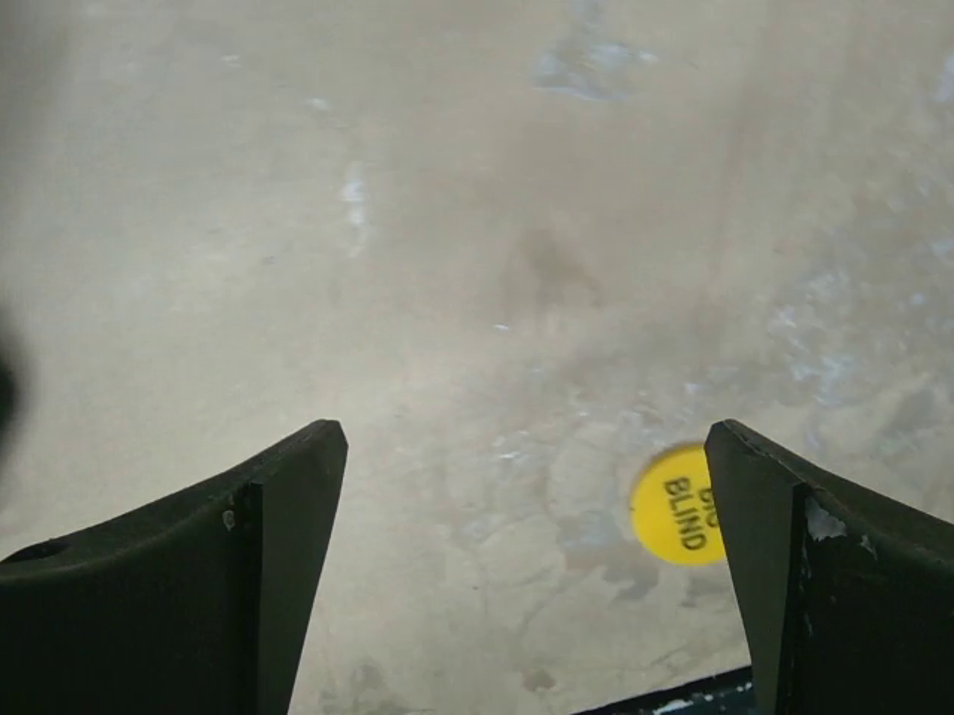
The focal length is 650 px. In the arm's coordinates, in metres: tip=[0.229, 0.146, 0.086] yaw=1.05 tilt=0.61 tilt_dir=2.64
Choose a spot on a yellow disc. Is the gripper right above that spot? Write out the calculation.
Yellow disc: pixel (678, 504)
Spot straight below the gripper: (530, 347)
Error right in the image ≈ 0.055 m
Error up in the image ≈ -0.060 m
Image right, in the arm's axes = (cos(yaw), sin(yaw)) = (cos(1.05), sin(1.05)) = (0.498, 0.867)
Image up, in the arm's axes = (-sin(yaw), cos(yaw)) = (-0.867, 0.498)
Move = error right * image right + error up * image up = 0.055 * (0.498, 0.867) + (-0.060) * (-0.867, 0.498) = (0.079, 0.018) m
Goal = tip + move = (0.229, 0.146) + (0.079, 0.018) = (0.308, 0.164) m
Distance to move = sqrt(0.079^2 + 0.018^2) = 0.081 m
Lined up (within 0.02 m)? 0.081 >= 0.02, so no
